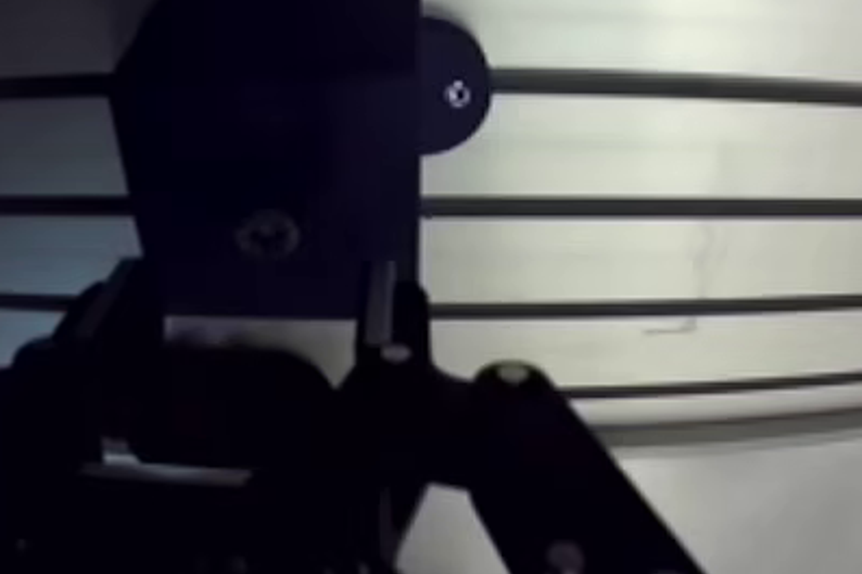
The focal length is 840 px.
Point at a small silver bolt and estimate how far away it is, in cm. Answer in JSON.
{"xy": [457, 92], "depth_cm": 25.5}
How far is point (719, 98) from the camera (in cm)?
26.7
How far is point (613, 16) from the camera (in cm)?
24.9
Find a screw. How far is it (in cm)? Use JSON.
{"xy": [270, 238], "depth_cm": 20.4}
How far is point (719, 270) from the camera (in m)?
0.311
